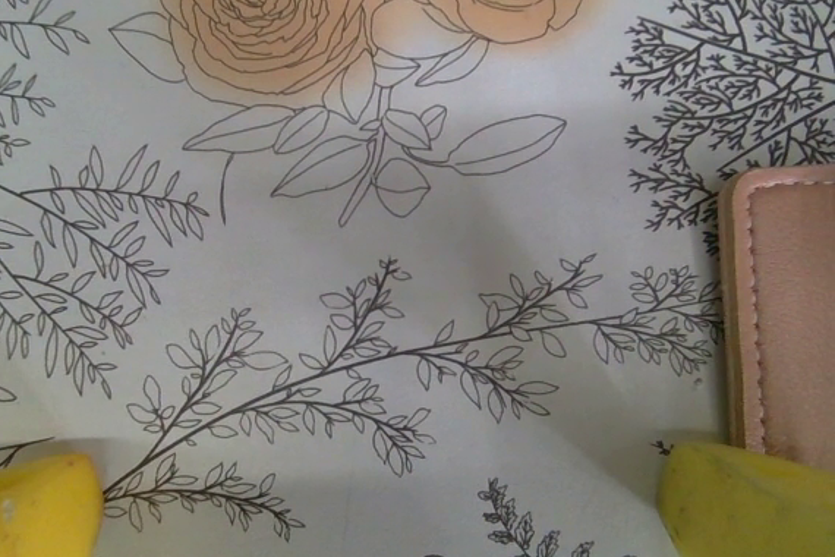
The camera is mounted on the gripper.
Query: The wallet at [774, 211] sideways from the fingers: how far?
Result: Right 6.1 cm
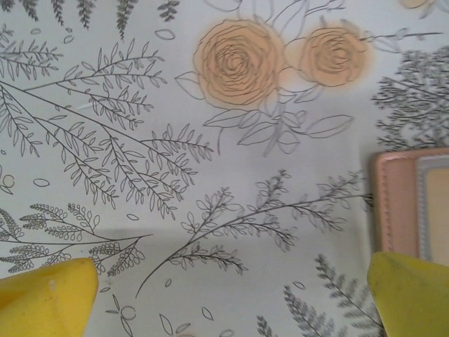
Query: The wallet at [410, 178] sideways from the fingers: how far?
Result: Right 7.6 cm
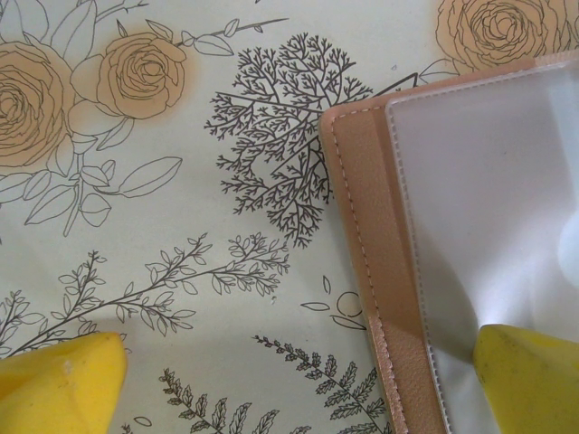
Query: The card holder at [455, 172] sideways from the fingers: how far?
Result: Right 4.1 cm
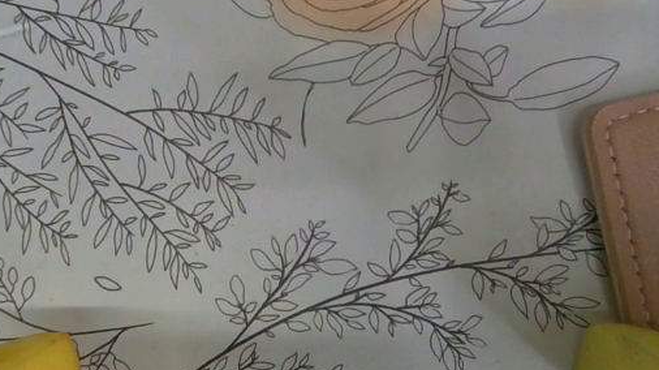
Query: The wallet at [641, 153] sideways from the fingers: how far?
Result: Right 5.6 cm
